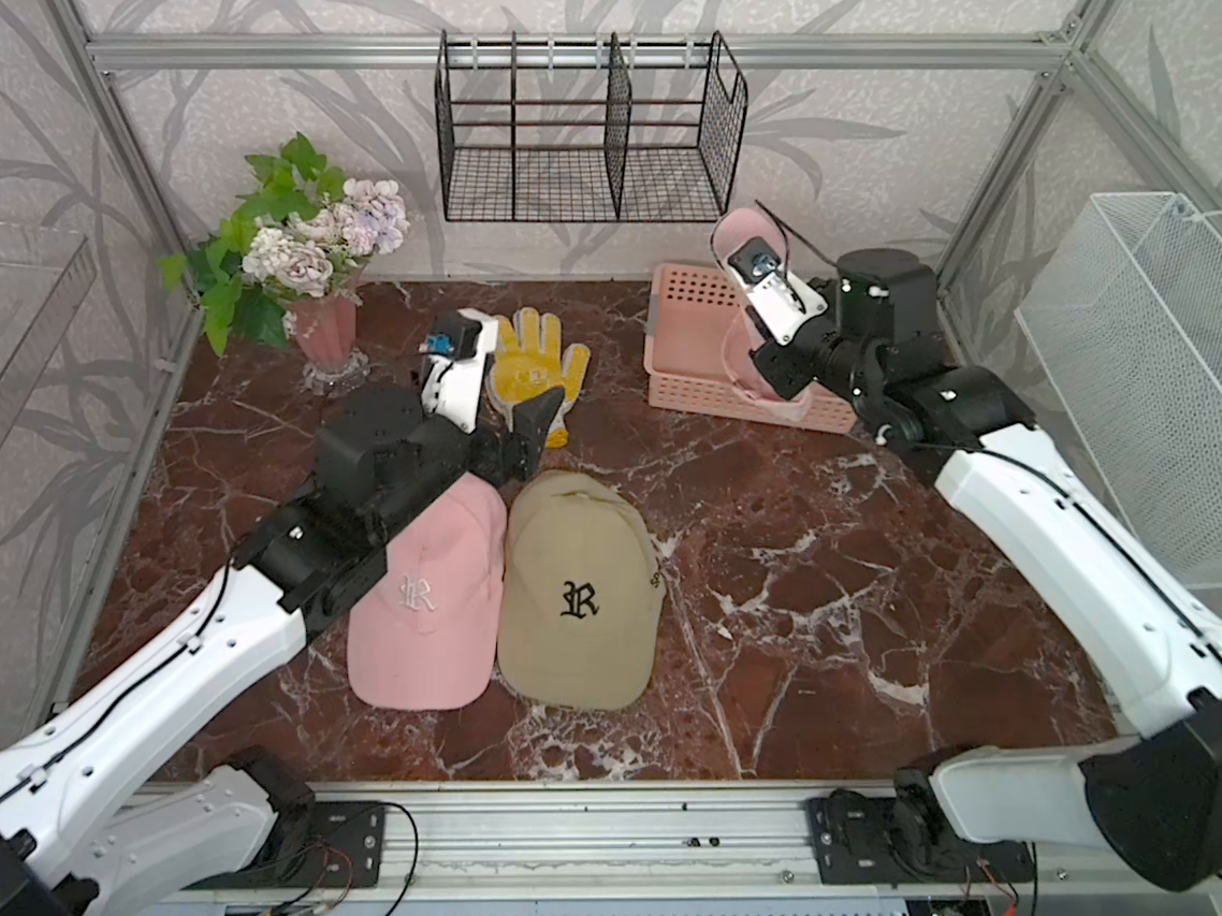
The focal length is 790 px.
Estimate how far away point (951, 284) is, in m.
1.247
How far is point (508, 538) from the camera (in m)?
0.919
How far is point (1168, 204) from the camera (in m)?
0.796
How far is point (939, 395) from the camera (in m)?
0.544
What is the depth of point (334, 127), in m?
1.064
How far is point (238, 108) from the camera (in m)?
1.042
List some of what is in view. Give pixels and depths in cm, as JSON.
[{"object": "green and lilac flower bouquet", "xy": [302, 231], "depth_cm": 86.6}, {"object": "pink glass vase", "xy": [335, 366], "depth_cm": 107.1}]
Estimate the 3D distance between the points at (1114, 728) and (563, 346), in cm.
76.1
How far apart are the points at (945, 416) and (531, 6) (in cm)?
67.3
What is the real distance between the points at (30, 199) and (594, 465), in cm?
73.5
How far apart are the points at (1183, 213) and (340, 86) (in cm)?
94.4
